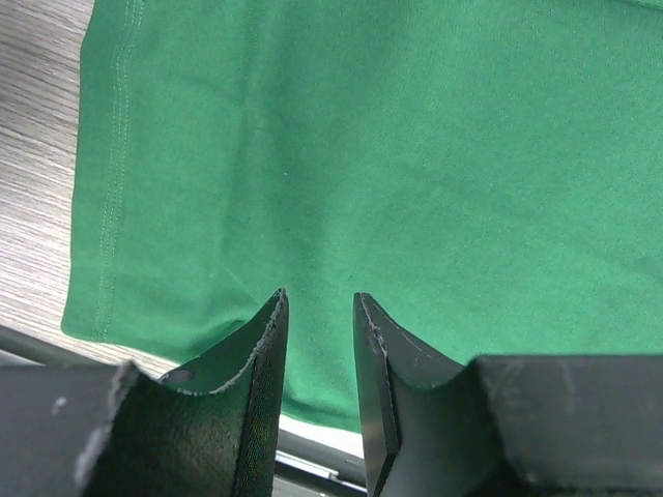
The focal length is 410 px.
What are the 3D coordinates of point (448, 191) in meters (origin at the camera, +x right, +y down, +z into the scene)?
(0.055, -0.029, 0.194)

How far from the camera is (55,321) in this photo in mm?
238

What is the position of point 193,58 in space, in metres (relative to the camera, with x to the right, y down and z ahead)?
(-0.063, -0.087, 0.182)

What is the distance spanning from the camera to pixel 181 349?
9.18 inches

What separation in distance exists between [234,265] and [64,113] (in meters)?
0.11

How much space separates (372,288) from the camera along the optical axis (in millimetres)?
214

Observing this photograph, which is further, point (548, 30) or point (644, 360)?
point (548, 30)

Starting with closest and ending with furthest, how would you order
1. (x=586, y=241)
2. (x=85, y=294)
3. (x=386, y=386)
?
(x=386, y=386) → (x=586, y=241) → (x=85, y=294)

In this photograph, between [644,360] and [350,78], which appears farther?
[350,78]

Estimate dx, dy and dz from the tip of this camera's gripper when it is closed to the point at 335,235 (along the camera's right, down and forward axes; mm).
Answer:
(5, -26, 57)

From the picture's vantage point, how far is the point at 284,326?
0.406 ft

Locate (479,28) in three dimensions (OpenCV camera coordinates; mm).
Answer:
(62, -94, 171)

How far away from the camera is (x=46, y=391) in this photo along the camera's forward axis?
0.107ft

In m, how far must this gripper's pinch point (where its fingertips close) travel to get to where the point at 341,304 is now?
0.07

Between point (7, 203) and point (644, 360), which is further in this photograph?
point (7, 203)

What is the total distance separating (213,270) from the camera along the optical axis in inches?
8.53

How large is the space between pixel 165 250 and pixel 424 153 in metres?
0.14

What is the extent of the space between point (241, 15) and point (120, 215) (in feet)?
0.38

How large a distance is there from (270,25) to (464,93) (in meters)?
0.09

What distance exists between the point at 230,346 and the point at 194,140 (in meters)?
0.13

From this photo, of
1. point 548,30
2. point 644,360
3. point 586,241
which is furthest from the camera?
point 586,241

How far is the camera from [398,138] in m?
0.19

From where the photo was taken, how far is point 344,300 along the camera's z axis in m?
0.22

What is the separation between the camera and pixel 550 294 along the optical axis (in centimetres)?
20.7

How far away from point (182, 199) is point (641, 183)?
220 mm

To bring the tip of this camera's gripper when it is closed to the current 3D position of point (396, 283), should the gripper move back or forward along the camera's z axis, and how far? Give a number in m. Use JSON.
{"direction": "forward", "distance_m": 0.063}

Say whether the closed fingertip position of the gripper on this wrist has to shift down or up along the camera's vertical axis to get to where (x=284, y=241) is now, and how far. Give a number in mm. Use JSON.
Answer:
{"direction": "up", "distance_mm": 23}
